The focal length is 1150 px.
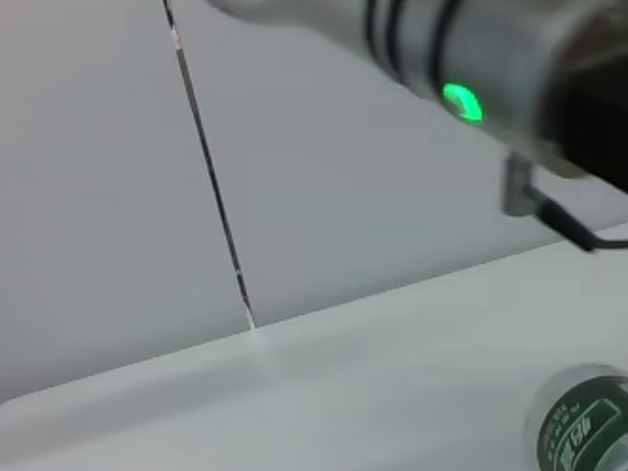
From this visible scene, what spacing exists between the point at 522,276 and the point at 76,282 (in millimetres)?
321

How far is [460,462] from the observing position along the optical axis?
557 mm

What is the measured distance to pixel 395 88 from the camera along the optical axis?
84.4 cm

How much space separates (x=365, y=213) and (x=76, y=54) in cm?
23.3

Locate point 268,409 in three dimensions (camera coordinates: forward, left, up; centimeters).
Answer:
(68.9, 2.7, -10.4)

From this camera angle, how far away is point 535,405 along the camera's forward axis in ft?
1.597

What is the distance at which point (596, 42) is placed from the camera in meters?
0.372

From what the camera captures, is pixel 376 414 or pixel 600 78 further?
pixel 376 414

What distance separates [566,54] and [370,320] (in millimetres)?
462

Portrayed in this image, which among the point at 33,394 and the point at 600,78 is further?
the point at 33,394

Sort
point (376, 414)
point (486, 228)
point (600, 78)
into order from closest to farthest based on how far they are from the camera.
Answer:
point (600, 78)
point (376, 414)
point (486, 228)

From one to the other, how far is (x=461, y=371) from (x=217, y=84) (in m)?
0.281

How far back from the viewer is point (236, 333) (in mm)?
860

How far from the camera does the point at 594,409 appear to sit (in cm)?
44.2

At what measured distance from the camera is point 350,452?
0.598 m

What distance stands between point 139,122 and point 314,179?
0.131 m

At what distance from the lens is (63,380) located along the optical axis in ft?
2.755

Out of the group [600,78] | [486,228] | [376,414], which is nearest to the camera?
[600,78]

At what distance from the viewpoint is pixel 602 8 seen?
14.70 inches

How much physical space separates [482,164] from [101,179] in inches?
11.10

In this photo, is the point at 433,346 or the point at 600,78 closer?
the point at 600,78

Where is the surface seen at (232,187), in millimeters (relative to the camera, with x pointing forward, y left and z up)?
(836, 59, 35)

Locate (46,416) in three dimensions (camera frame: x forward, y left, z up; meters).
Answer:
(0.773, 0.177, -0.121)
